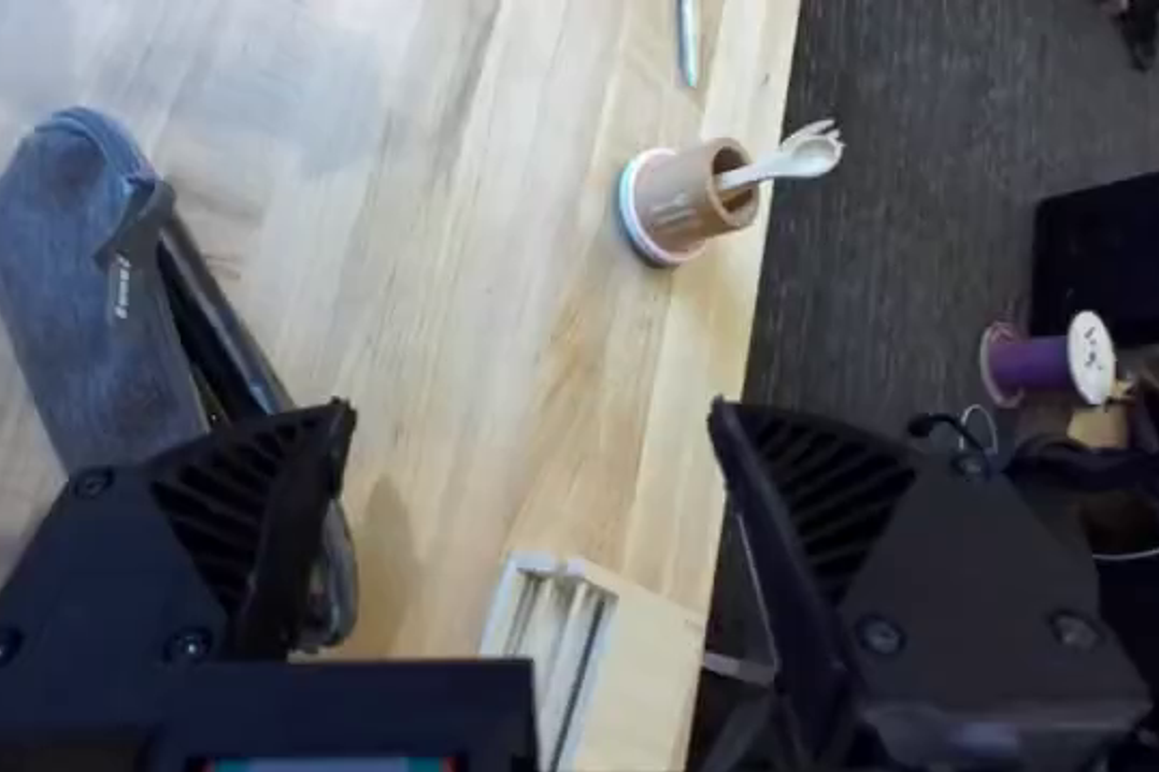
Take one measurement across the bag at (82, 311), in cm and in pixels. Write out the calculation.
Real size: about 8.3 cm
Opposite edges: (14, 350), (196, 248)
Size in pixels = sqrt((196 - 14)^2 + (350 - 248)^2) = 209 px
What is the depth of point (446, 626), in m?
0.422
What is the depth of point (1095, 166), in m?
3.063
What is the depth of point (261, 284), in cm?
38.6
